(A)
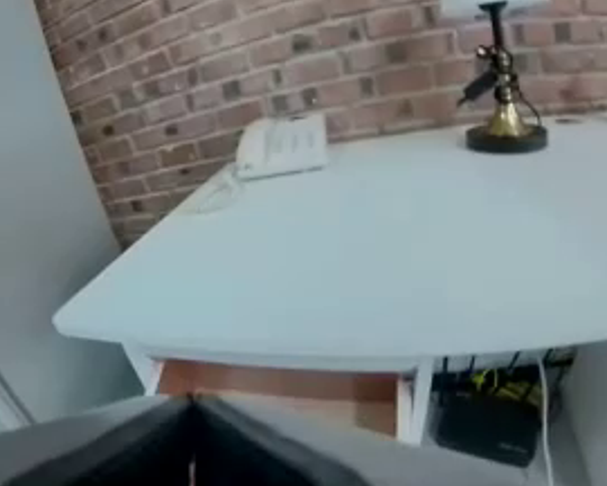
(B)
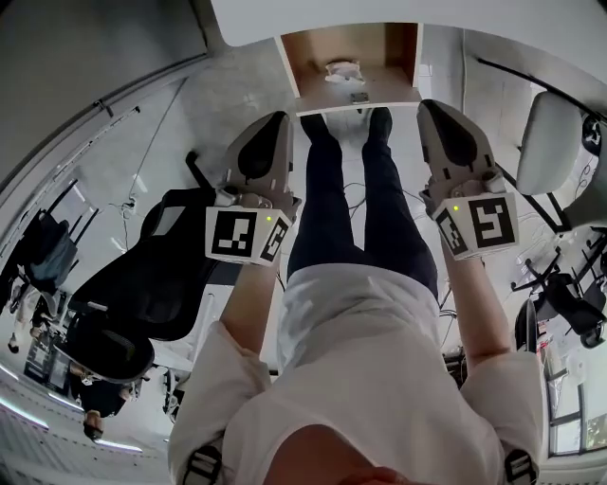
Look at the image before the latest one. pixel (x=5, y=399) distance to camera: 0.47 m.
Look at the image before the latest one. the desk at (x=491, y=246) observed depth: 0.31 m.
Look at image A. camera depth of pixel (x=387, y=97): 0.72 m.
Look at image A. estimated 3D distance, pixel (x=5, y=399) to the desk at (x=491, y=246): 0.81 m.
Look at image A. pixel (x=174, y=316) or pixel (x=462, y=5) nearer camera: Pixel (x=174, y=316).
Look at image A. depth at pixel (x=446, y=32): 0.65 m.
